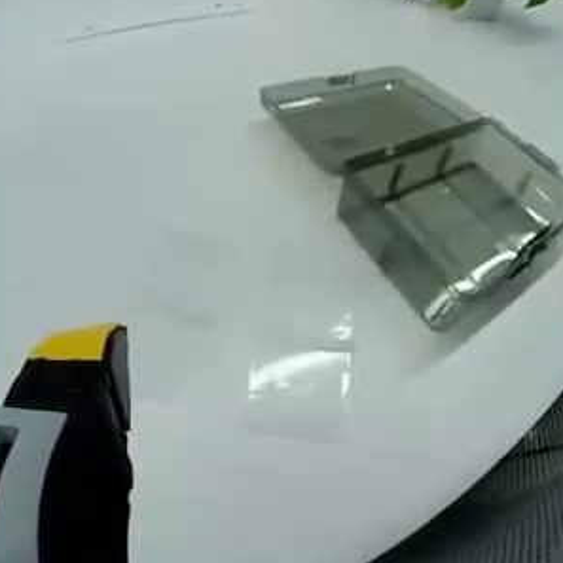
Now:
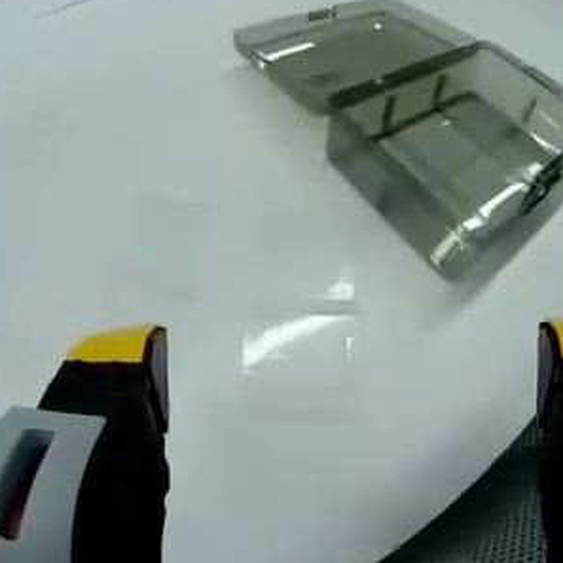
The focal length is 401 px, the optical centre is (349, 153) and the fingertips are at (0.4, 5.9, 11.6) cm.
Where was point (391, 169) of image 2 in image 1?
[393, 230]
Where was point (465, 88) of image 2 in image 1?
[467, 159]
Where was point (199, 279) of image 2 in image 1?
[213, 309]
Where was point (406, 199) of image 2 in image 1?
[405, 257]
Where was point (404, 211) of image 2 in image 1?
[402, 267]
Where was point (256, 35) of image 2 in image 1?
[280, 92]
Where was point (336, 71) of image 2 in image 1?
[352, 136]
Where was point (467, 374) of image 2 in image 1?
[449, 413]
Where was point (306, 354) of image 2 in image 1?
[306, 384]
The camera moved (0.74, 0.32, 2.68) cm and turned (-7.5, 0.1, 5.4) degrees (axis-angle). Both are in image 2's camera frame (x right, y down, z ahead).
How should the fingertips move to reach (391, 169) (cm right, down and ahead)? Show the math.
In image 1: (393, 230)
Lens distortion: small
Corrected for the turn = (393, 230) rotated by (7.5, -0.1, -5.4) degrees = (396, 172)
Parallax in x = 396 - 391 = 5 px, too small to triangulate
Depth ≈ 19.1 cm
Right of the camera = (x - centre x) * depth / focal length = (391 - 349) * 19.1 / 401 = 2.0 cm
Down from the camera = (y - centre y) * depth / focal length = (169 - 153) * 19.1 / 401 = 0.8 cm
From the fingertips = (right, down, depth) - fingertips = (2.0, 0.8, 19.1) - (0.4, 5.9, 11.6) = (1.6, -5.1, 7.5) cm
Between the fingers? no
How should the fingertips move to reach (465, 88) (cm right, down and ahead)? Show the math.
In image 1: (467, 159)
Lens distortion: small
Corrected for the turn = (467, 159) rotated by (7.5, -0.1, -5.4) degrees = (465, 95)
Parallax in y = 95 - 88 = 7 px, too small to triangulate
Depth ≈ 30.8 cm
Right of the camera ≈ 9.3 cm
Down from the camera ≈ -5.2 cm
From the fingertips = (right, down, depth) - fingertips = (9.3, -5.2, 30.8) - (0.4, 5.9, 11.6) = (8.9, -11.1, 19.2) cm
Between the fingers? no
